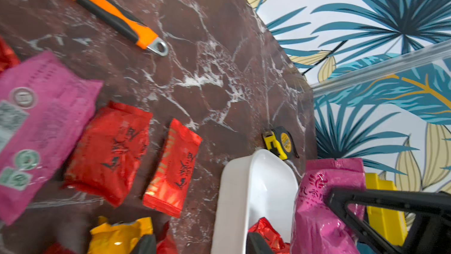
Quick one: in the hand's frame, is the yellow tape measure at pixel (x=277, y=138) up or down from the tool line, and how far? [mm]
Down 122 mm
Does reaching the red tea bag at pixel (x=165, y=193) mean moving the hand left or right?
Left
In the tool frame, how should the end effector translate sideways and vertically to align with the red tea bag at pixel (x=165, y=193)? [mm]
Left 40 mm and down 86 mm
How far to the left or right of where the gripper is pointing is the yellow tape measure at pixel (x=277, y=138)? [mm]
Right 163 mm
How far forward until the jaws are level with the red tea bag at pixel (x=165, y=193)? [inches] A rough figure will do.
5 in
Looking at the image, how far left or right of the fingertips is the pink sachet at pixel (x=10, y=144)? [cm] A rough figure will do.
Left 13 cm
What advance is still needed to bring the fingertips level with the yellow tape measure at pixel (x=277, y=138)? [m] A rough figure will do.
0.30 m
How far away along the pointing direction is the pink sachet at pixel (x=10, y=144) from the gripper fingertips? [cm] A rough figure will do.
6 cm
